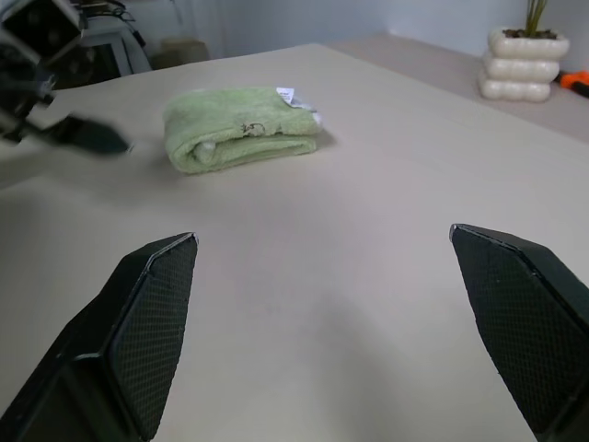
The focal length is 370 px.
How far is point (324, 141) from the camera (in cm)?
41.1
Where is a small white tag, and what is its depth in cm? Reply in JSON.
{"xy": [285, 92], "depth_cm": 40.5}
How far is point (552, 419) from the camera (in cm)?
6.3
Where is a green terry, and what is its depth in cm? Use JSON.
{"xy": [227, 128], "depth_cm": 34.8}
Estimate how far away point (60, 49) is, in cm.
26.6
